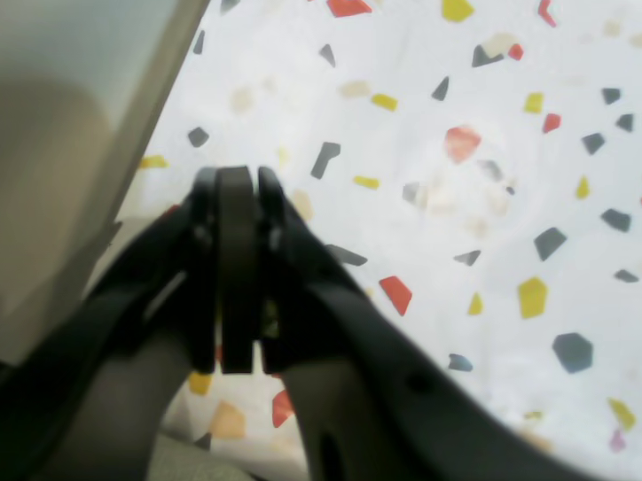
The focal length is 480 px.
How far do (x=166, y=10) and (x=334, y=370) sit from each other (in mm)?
157

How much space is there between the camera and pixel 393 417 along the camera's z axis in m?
0.062

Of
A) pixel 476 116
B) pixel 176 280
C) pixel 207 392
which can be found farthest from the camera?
pixel 476 116

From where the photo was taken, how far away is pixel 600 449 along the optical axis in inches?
7.52

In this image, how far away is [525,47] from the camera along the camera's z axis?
0.192 meters

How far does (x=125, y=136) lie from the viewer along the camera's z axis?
169mm

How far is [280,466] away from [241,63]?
13.7cm

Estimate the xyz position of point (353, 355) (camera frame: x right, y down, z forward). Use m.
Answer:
(0.004, 0.016, 0.072)

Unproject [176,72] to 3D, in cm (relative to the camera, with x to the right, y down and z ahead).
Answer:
(-5.1, -6.0, 16.4)

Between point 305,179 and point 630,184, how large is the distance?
118 mm

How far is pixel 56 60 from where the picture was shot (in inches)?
6.55

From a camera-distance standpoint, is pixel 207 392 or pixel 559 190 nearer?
pixel 207 392

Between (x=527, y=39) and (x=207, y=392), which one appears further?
(x=527, y=39)

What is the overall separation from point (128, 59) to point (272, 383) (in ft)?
0.426

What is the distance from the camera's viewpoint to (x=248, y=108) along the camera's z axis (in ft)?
0.556

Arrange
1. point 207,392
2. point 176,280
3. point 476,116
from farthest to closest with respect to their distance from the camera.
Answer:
point 476,116
point 207,392
point 176,280

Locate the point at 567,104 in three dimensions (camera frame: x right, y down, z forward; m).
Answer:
(0.088, -0.050, 0.194)

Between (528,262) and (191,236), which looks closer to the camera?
(191,236)

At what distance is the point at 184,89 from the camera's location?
0.527ft

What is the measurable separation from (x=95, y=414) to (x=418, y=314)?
13.7 centimetres

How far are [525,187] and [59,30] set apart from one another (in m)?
0.183

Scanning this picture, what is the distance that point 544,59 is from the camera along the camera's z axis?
0.193 metres

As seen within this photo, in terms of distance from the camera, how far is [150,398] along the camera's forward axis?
84 mm
